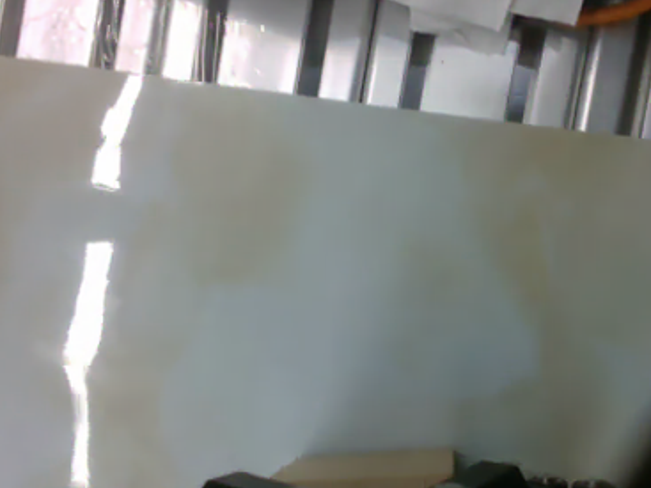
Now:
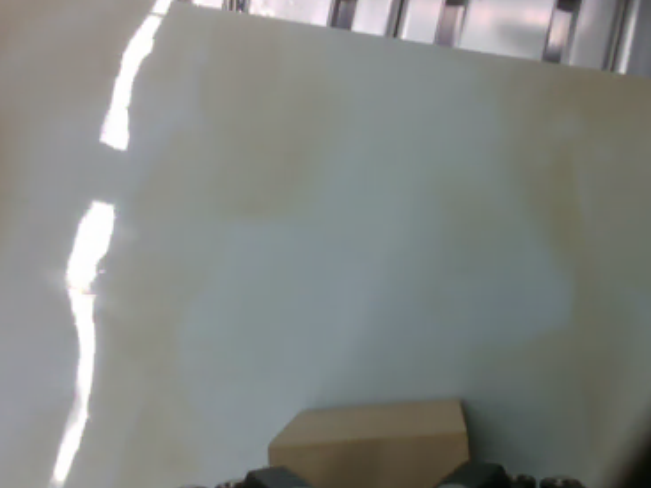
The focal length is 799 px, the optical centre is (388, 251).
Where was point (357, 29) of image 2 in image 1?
[324, 95]
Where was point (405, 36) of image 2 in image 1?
[370, 101]
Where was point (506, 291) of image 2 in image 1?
[480, 347]
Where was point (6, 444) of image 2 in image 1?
out of view
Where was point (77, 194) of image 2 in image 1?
[59, 267]
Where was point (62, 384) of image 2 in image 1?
[61, 449]
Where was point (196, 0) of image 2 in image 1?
[165, 73]
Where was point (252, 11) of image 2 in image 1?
[221, 82]
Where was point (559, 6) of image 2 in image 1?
[520, 62]
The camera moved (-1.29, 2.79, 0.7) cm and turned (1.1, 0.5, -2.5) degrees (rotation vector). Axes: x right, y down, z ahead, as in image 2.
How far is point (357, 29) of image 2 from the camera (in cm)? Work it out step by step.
Same point in image 1: (324, 95)
Lens distortion: small
Corrected for the turn = (324, 95) rotated by (-1.1, -0.5, 2.5) degrees = (324, 108)
Disparity in y = 108 - 29 = 79 px
Pixels from centre = 108 - 251 = -143 px
Depth = (focal length · move down - pixels from centre · move ahead) / disparity = (799 · 2.79 - (-143) · 0.7) / 79 = (2229.21 - (-100.1)) / 79 = 2329.31 / 79 = 29.5 cm
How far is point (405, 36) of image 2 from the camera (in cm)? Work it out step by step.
Same point in image 1: (370, 101)
Lens distortion: small
Corrected for the turn = (370, 101) rotated by (-1.1, -0.5, 2.5) degrees = (369, 116)
Disparity in y = 116 - 36 = 80 px
Pixels from centre = 116 - 251 = -135 px
Depth = (focal length · move down - pixels from centre · move ahead) / disparity = (799 · 2.79 - (-135) · 0.7) / 80 = (2229.21 - (-94.5)) / 80 = 2323.71 / 80 = 29.0 cm
